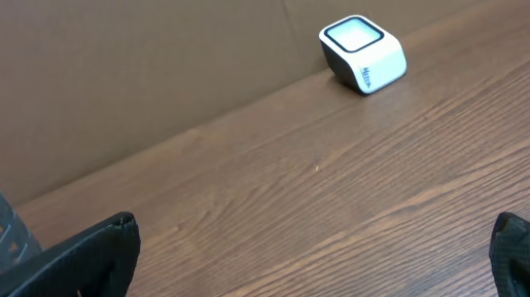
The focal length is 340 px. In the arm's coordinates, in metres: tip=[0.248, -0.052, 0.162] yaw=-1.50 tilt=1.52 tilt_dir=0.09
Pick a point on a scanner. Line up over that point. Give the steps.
Scanner: pixel (362, 54)
Going straight down, the gripper lands: below the image
Error right in the image ≈ 0.048 m
Error up in the image ≈ 0.406 m
Image right, in the arm's axes = (cos(yaw), sin(yaw)) = (cos(-1.50), sin(-1.50)) = (0.071, -0.997)
Image up, in the arm's axes = (-sin(yaw), cos(yaw)) = (0.997, 0.071)
Move = error right * image right + error up * image up = 0.048 * (0.071, -0.997) + 0.406 * (0.997, 0.071) = (0.408, -0.019) m
Target = tip + move = (0.248, -0.052) + (0.408, -0.019) = (0.656, -0.071) m
Distance to move = sqrt(0.408^2 + (-0.019)^2) = 0.408 m
Lined up before moving (within 0.02 m)? 0.408 >= 0.02, so no
